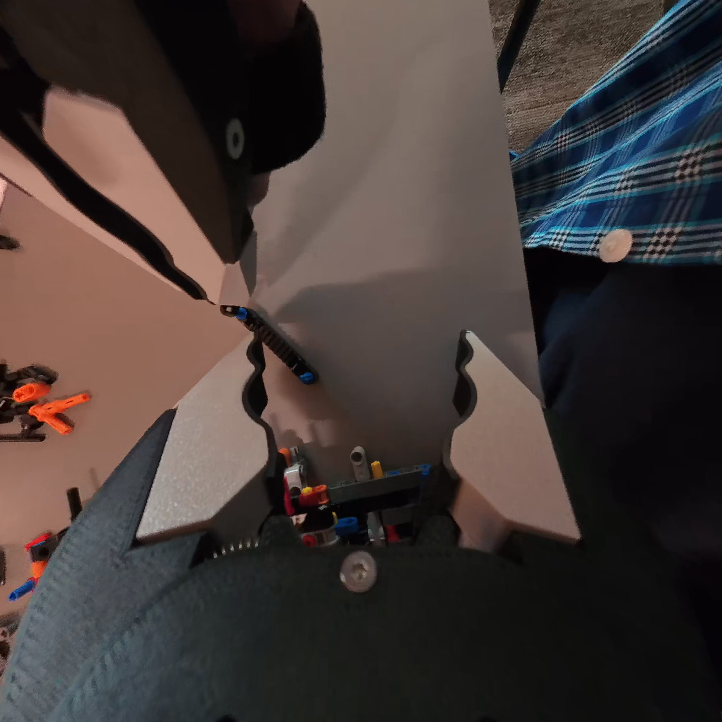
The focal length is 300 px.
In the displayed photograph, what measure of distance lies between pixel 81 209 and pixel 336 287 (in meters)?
0.10

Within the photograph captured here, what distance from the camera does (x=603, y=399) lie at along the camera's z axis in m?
0.12

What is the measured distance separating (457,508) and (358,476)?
0.292 ft

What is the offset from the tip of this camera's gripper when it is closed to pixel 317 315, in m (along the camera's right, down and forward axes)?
(-0.023, -0.009, 0.011)

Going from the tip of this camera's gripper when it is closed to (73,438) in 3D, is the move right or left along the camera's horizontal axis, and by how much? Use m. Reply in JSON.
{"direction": "left", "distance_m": 0.171}

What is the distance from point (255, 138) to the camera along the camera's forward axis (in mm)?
68

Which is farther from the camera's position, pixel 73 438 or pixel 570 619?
pixel 73 438

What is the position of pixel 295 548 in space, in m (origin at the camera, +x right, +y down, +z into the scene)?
(-0.011, 0.032, 0.052)

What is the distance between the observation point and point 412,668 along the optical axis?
1.57 inches

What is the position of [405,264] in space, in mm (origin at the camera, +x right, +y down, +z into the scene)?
(23, -50, 157)

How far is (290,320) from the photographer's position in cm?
16.4

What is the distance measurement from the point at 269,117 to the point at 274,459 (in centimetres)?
7.8

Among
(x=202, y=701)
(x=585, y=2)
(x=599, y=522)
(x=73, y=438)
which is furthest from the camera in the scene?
(x=585, y=2)

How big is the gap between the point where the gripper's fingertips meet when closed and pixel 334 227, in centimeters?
5.8

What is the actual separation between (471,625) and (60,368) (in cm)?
24.0

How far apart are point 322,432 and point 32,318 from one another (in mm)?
187

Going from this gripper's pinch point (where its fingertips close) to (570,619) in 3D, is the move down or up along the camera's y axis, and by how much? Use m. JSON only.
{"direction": "down", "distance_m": 0.053}

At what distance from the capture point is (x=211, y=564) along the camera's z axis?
50mm

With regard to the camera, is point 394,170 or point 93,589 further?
point 394,170

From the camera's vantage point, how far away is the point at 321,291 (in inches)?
6.38

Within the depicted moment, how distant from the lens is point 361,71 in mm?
156

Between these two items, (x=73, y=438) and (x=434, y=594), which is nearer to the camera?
(x=434, y=594)

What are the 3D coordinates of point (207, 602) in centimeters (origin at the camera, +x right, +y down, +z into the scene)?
(-2.3, 3.6, 4.6)

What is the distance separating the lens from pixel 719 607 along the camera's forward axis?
0.10m

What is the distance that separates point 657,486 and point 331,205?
18.4 centimetres

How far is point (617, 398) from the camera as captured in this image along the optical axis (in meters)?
0.12

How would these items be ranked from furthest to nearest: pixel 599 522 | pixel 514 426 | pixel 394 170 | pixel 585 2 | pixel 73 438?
pixel 585 2 → pixel 73 438 → pixel 394 170 → pixel 514 426 → pixel 599 522
